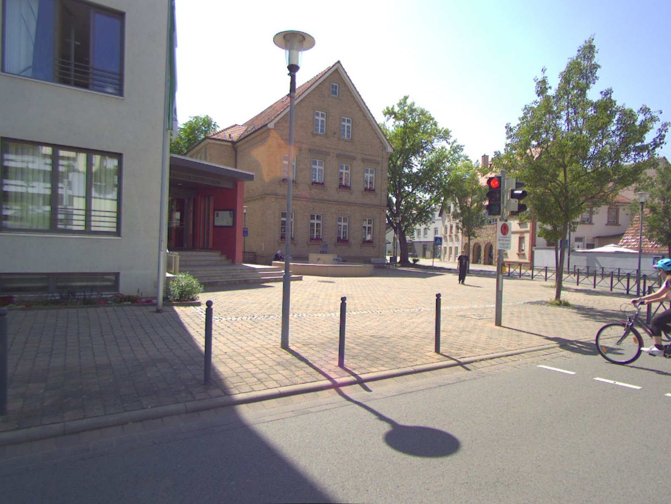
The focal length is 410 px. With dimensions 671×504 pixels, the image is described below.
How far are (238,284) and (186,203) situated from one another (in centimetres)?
735

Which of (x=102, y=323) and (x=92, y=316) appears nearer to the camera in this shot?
(x=102, y=323)

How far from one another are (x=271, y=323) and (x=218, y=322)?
0.98 meters

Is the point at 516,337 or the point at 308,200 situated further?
the point at 308,200

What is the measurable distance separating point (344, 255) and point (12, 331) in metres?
28.3

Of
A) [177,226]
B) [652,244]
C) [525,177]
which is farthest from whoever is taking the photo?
[652,244]

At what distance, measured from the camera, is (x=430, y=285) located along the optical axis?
57.4ft

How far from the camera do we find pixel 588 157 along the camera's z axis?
12194mm

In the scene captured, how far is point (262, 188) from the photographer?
30.1m

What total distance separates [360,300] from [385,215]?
1271 inches

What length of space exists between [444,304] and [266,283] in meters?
6.25

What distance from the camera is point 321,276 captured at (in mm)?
18232

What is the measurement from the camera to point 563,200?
1334 centimetres

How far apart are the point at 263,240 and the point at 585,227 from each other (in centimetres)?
3524

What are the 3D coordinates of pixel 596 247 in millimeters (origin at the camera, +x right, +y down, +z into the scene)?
(22274, -403, 36203)

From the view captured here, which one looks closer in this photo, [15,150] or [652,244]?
[15,150]

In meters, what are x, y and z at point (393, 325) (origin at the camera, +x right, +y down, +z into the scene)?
(1.14, 1.40, 8.29)

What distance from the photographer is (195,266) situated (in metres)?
13.8

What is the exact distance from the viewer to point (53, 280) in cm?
926

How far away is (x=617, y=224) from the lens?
4522cm

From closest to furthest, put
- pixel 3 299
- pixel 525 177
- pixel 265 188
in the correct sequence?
pixel 3 299, pixel 525 177, pixel 265 188

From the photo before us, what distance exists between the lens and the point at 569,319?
10008mm

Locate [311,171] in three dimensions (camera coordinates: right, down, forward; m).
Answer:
(-1.88, -5.96, 32.01)
